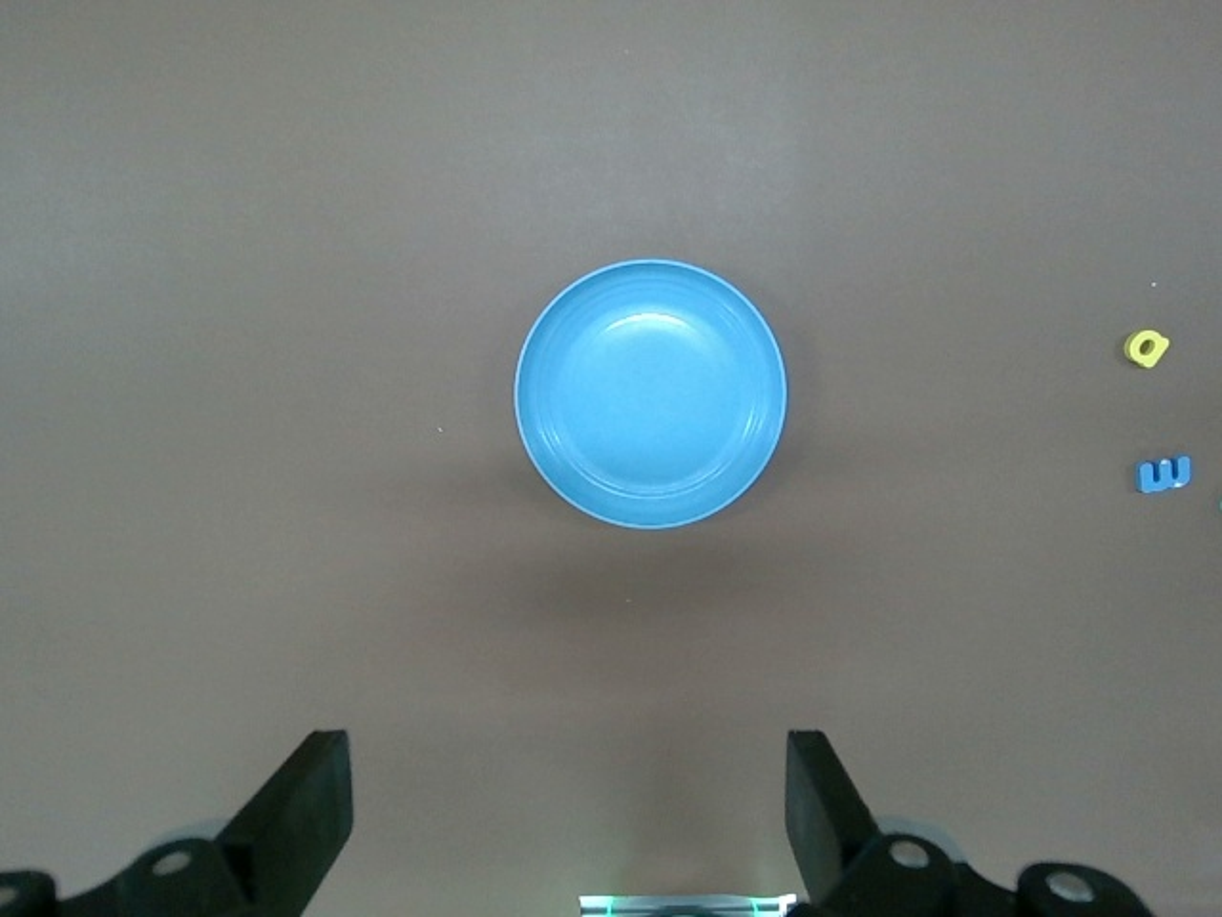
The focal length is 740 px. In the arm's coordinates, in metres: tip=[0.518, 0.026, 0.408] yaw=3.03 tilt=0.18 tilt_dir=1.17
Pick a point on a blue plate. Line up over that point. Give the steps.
Blue plate: pixel (652, 371)
Going straight down, the gripper lands at: (630, 409)
Gap right in the image ≈ 0.016 m
Gap up in the image ≈ 0.028 m
Image right, in the arm's axes = (cos(yaw), sin(yaw)) = (cos(3.03), sin(3.03)) = (-0.994, 0.111)
Image up, in the arm's axes = (-sin(yaw), cos(yaw)) = (-0.111, -0.994)
Move = gap right × image right + gap up × image up = 0.016 × (-0.994, 0.111) + 0.028 × (-0.111, -0.994) = (-0.019, -0.026) m
Goal = tip + move = (0.518, 0.026) + (-0.019, -0.026) = (0.499, 0.000) m
Distance to move = √((-0.019)² + (-0.026)²) = 0.032 m
Already lined up (within 0.02 m)? 0.032 ≥ 0.02, so no
